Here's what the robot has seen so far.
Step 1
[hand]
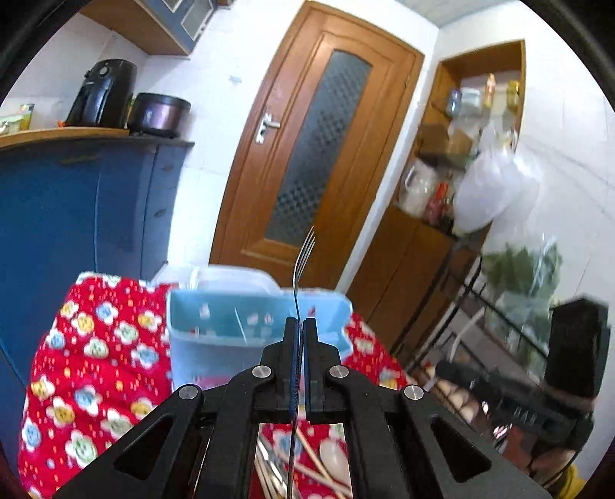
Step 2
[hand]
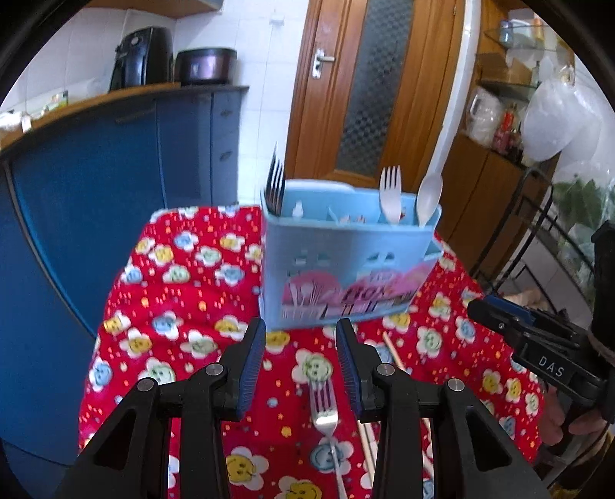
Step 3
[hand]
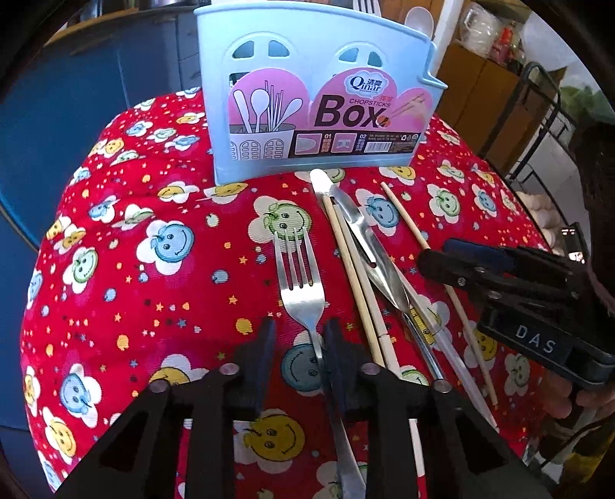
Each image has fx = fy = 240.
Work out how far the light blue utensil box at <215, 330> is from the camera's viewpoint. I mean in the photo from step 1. Approx. 22.4 centimetres
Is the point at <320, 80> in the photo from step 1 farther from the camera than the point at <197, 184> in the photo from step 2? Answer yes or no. Yes
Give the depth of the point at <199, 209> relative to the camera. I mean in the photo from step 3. Approx. 14.3 centimetres
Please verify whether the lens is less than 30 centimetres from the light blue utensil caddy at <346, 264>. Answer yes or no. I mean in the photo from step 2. Yes
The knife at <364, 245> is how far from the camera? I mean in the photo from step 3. Approx. 14.4 centimetres
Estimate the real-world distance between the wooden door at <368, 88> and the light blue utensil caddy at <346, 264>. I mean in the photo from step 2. Approx. 129.4 centimetres
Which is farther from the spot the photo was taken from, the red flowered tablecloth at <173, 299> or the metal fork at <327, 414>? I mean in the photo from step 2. The red flowered tablecloth
